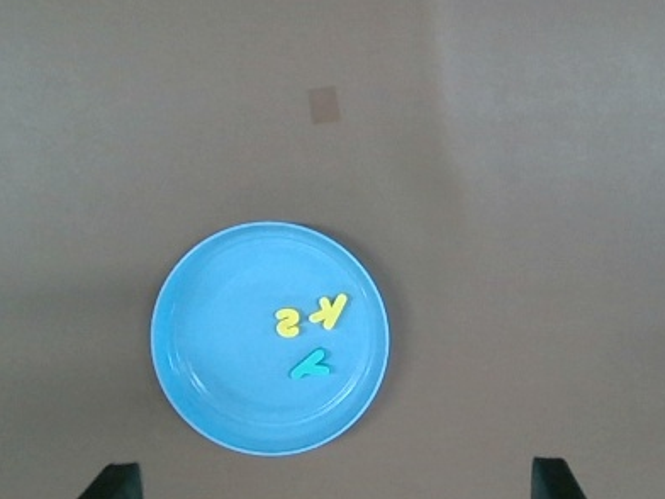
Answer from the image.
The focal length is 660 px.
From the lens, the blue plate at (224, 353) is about 57.7 centimeters away.
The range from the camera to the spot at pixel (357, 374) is 56.8 centimeters.
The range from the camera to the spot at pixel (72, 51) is 55.9 centimeters.
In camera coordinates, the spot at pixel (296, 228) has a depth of 54.3 centimeters.
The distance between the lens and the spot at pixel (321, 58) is 54.7 centimeters.
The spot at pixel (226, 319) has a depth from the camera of 57.4 centimeters.
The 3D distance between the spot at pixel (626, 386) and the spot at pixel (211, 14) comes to 48.0 centimeters.
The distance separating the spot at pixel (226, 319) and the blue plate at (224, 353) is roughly 3.0 centimeters.
